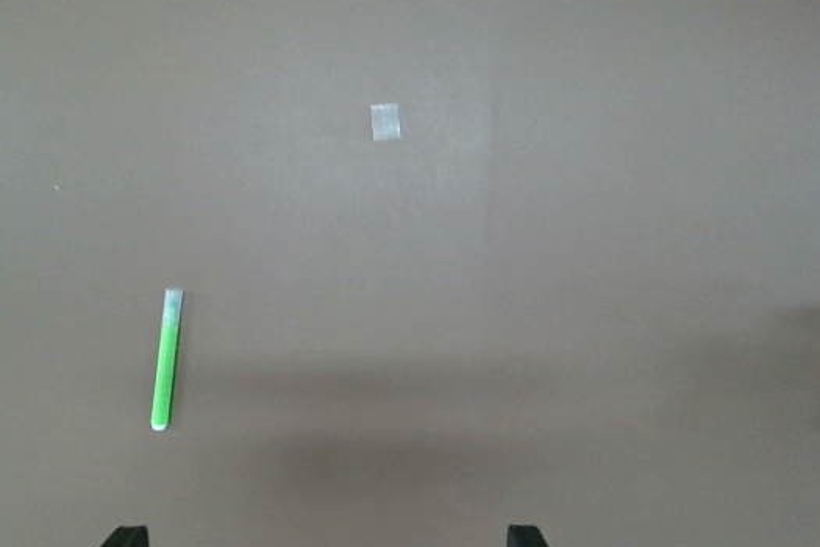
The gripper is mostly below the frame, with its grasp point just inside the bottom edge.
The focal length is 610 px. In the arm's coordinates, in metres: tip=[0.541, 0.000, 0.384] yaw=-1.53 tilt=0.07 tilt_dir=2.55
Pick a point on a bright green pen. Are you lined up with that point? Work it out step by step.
Bright green pen: at (172, 296)
Where the gripper would land: (374, 315)
Offset right in the image ~ -0.184 m
Offset up in the image ~ 0.021 m
Image right, in the arm's axes = (cos(yaw), sin(yaw)) = (cos(-1.53), sin(-1.53)) = (0.041, -0.999)
Image up, in the arm's axes = (-sin(yaw), cos(yaw)) = (0.999, 0.041)
Move = offset right * image right + offset up * image up = -0.184 * (0.041, -0.999) + 0.021 * (0.999, 0.041) = (0.013, 0.185) m
Goal = tip + move = (0.541, 0.000) + (0.013, 0.185) = (0.554, 0.185) m
Length of the move = sqrt(0.013**2 + 0.185**2) = 0.185 m
Lined up (within 0.02 m)? 0.185 >= 0.02, so no
